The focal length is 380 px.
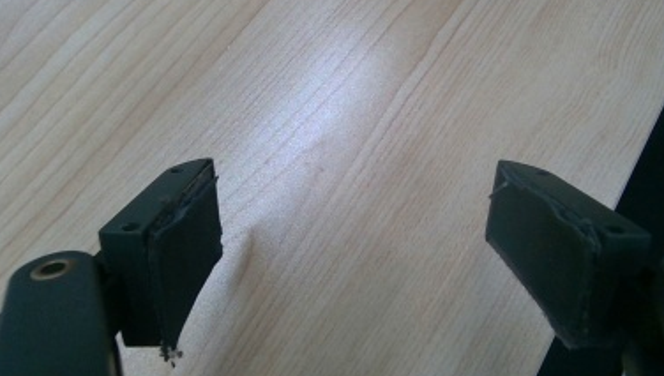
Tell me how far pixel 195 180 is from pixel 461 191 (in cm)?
9.2

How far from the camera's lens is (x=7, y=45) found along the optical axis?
0.15 meters

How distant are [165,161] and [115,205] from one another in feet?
0.07

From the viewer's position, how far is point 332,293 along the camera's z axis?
0.12 m

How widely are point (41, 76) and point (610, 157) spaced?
0.22 meters

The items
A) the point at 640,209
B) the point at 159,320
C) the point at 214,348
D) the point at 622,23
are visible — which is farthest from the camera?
the point at 622,23

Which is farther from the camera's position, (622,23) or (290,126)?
(622,23)

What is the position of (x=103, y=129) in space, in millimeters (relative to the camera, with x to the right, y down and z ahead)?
(-83, -21, 138)

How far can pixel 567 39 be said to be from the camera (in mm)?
160

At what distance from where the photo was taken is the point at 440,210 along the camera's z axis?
13.5cm

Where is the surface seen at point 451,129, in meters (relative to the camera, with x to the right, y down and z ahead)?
(0.045, -0.022, 0.145)

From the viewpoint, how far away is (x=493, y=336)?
12.4 cm

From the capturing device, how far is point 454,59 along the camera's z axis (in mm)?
154

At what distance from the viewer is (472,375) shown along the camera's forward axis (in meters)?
0.12

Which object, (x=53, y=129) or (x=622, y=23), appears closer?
(x=53, y=129)

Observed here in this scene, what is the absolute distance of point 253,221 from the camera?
13.1cm

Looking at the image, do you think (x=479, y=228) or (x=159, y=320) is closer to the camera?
(x=159, y=320)

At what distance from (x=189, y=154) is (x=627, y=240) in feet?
0.41

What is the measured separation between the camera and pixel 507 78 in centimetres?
15.3

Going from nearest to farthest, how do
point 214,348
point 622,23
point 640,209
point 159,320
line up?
1. point 159,320
2. point 214,348
3. point 640,209
4. point 622,23

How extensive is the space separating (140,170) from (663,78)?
208 millimetres

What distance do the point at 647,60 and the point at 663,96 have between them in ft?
0.06

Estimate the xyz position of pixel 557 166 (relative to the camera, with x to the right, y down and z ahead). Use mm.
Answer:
(84, -8, 143)
